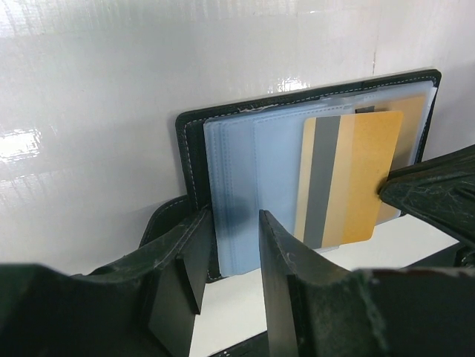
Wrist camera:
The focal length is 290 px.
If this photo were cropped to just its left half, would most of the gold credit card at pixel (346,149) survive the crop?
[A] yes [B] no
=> B
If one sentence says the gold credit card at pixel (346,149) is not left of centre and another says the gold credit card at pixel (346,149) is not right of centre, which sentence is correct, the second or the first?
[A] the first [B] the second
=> A
